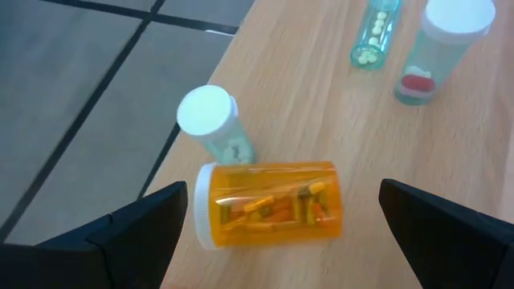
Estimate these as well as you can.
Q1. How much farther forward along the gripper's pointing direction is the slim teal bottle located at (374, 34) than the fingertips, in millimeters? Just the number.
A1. 99

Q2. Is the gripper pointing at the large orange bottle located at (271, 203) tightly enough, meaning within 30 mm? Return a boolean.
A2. True

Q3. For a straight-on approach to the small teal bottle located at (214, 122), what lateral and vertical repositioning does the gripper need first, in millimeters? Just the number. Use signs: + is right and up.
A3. (-30, 26)

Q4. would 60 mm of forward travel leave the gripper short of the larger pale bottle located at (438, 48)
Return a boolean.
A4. False

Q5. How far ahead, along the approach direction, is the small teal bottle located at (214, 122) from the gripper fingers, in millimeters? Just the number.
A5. 15

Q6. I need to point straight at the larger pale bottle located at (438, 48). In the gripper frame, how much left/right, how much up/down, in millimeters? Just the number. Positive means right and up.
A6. (75, 58)

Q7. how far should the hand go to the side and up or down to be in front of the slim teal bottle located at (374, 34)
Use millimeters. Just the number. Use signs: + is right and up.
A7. (69, 68)

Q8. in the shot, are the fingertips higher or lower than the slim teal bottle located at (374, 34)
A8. Lower

